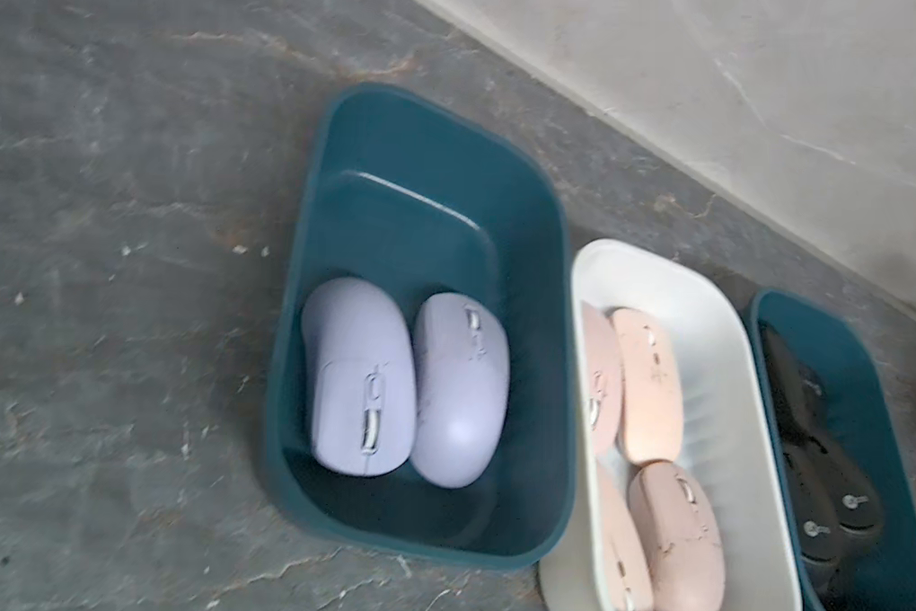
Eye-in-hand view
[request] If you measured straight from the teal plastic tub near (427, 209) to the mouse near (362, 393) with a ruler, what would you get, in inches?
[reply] Somewhere around 6.2 in.
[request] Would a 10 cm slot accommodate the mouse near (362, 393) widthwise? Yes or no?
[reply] Yes
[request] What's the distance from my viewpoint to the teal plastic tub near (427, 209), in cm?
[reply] Its depth is about 41.4 cm.
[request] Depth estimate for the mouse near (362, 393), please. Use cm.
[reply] The mouse near (362, 393) sits about 31.0 cm away.
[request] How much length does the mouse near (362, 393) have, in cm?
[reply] It measures roughly 10.4 cm.
